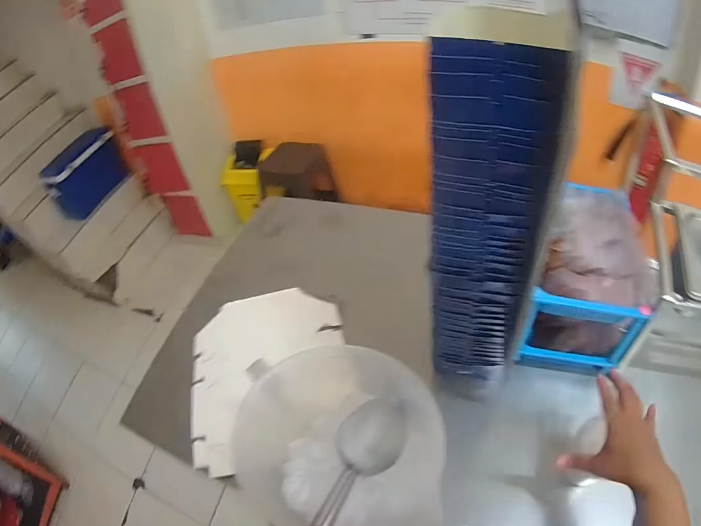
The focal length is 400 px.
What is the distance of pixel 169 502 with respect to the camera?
49.58 inches

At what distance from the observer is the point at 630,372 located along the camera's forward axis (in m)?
0.570

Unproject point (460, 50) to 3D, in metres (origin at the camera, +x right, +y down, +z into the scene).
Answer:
(0.081, -0.169, 0.271)

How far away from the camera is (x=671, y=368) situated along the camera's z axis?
0.531m

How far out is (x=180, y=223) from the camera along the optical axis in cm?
208.6

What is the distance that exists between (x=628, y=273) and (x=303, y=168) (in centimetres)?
161.7

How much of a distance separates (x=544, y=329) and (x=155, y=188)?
2054 millimetres

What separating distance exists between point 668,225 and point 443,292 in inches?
14.70

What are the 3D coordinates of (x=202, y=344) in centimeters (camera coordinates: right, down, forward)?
(-30.1, 15.8, 74.8)

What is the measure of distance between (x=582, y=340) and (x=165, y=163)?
1.941 meters

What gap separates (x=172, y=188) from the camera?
6.447 ft

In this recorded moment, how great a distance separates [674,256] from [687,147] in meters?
1.016

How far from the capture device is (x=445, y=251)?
42.9 centimetres

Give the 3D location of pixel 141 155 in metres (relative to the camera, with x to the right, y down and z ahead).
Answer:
(-1.131, -0.587, 1.874)

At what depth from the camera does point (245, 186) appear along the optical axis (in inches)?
74.65

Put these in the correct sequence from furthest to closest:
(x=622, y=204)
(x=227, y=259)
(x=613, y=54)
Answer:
1. (x=613, y=54)
2. (x=227, y=259)
3. (x=622, y=204)

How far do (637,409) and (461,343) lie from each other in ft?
0.894

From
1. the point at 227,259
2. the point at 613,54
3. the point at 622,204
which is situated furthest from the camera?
the point at 613,54

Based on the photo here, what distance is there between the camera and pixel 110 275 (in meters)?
2.058

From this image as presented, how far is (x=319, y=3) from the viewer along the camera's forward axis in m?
1.384

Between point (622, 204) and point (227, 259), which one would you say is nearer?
point (622, 204)

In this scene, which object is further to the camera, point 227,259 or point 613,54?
point 613,54
